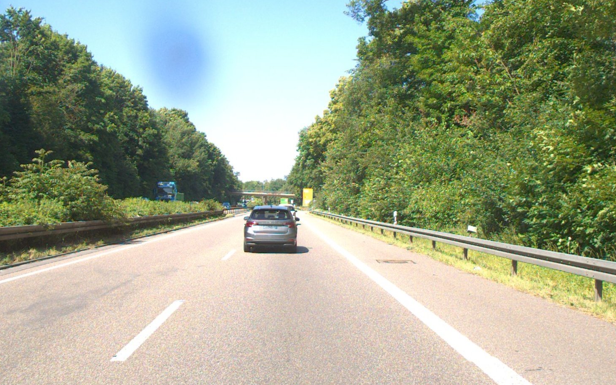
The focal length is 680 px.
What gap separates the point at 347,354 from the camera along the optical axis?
7134 mm

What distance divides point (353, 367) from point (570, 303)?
5.82 m

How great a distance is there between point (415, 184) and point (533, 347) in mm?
26841

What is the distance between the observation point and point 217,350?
7.20 meters

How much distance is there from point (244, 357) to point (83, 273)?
873cm

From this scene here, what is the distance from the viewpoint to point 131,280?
1351 centimetres

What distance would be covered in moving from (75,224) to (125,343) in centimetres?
1552

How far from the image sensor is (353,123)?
58.7 meters

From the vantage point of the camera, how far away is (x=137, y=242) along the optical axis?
1062 inches

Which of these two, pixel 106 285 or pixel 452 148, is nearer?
pixel 106 285

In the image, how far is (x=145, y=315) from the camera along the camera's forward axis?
9222mm

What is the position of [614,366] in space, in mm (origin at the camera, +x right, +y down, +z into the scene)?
(2986, 1617, 6620)

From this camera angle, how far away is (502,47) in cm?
2580

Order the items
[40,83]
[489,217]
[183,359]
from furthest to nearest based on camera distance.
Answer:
[40,83]
[489,217]
[183,359]

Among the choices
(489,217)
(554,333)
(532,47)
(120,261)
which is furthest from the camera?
(532,47)

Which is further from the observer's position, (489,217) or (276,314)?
(489,217)

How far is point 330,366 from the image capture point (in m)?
6.56

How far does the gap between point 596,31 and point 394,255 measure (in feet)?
29.8

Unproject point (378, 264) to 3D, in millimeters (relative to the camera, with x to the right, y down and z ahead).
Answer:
(1852, 1811, 17935)

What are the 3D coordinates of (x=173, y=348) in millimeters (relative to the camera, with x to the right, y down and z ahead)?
(-1431, 1577, 7172)

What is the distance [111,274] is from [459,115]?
100 feet

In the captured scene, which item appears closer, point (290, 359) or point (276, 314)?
point (290, 359)

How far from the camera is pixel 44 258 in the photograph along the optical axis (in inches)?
696
